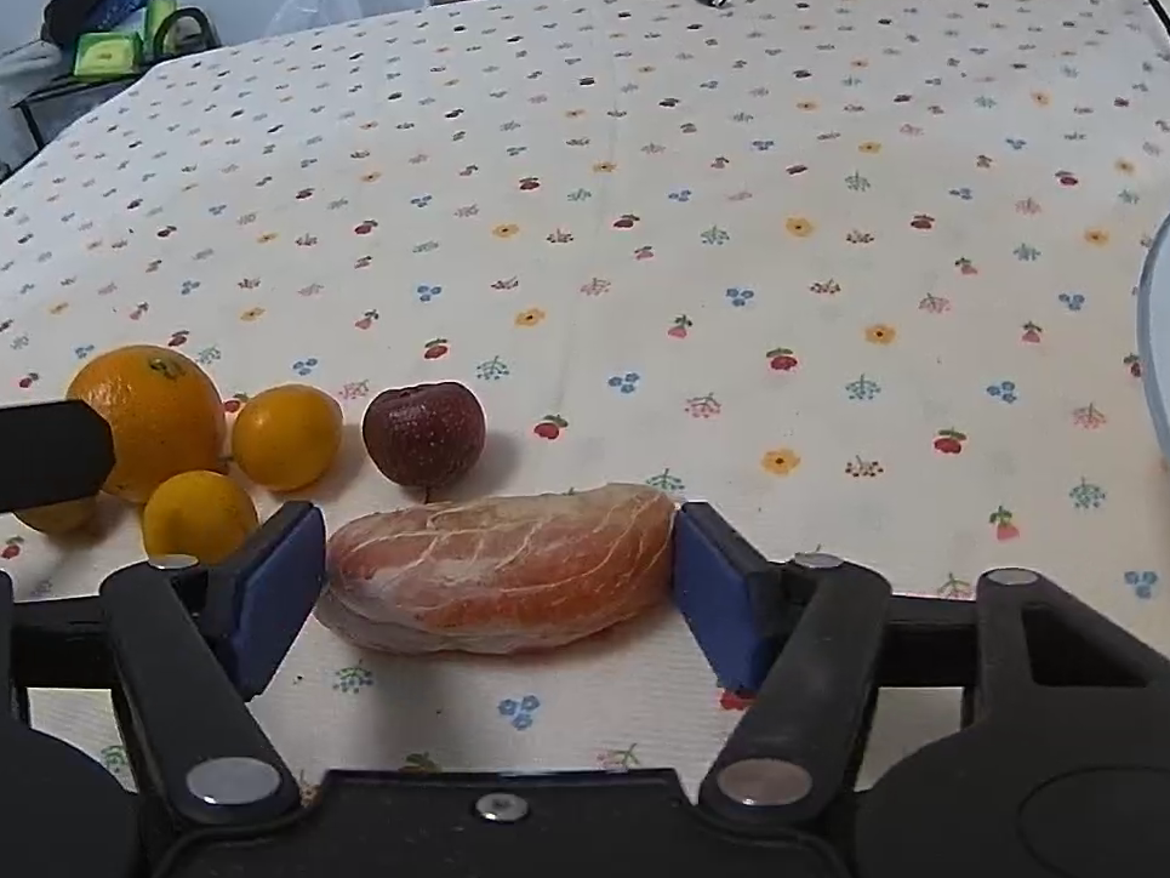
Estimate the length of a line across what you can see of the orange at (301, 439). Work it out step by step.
Actual size: about 2.5 cm
Opposite edges: (230, 439), (340, 439)
Size in the image = 340 - 230 = 110 px
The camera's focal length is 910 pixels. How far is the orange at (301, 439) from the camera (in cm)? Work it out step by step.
Distance = focal length * actual size / size in the image = 910 * 2.5 / 110 = 20.7 cm
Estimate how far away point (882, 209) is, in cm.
24.7
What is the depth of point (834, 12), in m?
0.385
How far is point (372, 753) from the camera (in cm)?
14.3
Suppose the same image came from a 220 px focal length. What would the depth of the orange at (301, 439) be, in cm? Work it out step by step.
Distance = focal length * actual size / size in the image = 220 * 2.5 / 110 = 5.0 cm
